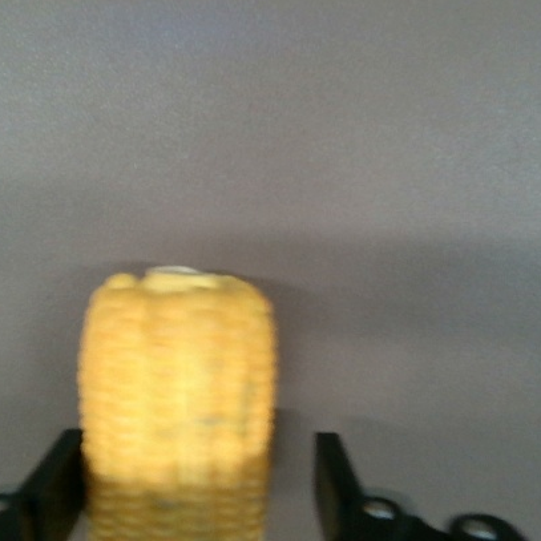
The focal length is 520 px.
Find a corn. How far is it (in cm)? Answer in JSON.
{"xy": [176, 376], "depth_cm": 11.8}
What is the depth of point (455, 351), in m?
0.16
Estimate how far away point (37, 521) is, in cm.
11.7
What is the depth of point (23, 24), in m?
0.14
